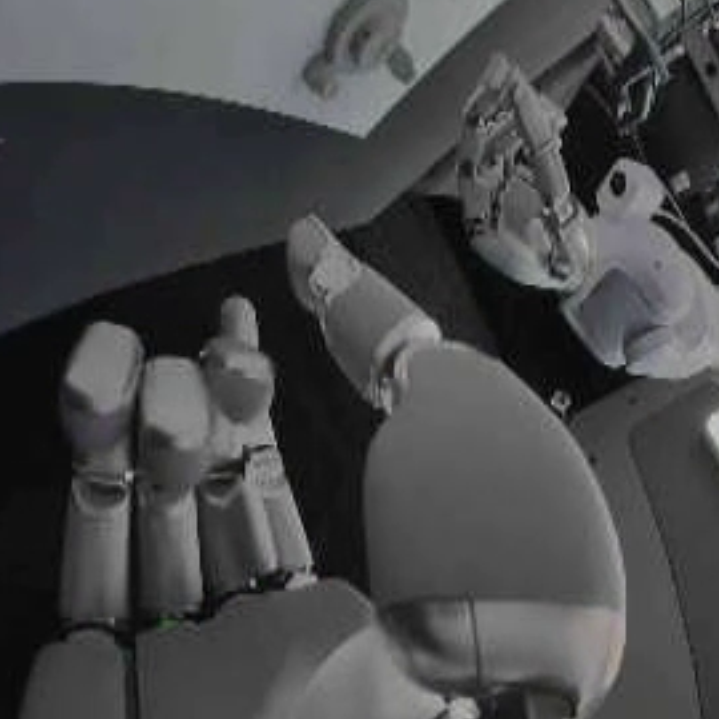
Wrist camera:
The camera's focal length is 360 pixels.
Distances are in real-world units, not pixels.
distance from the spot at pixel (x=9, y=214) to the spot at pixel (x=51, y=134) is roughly 4.5 centimetres
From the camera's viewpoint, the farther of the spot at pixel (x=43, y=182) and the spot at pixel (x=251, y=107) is the spot at pixel (x=251, y=107).
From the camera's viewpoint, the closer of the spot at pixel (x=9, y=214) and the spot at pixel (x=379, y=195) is the spot at pixel (x=9, y=214).
